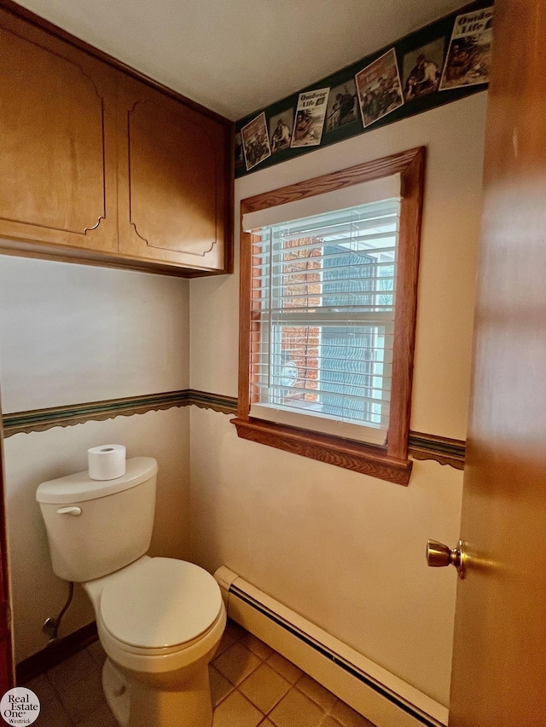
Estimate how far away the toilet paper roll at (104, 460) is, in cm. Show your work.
Endpoints: (87, 462), (126, 462)
Real span ≈ 14.9 cm
Span in the image = 126 - 87 = 39 px
Focal length ≈ 360 px
Depth = focal length * real span / span in the image = 360 * 14.9 / 39 = 137.5 cm
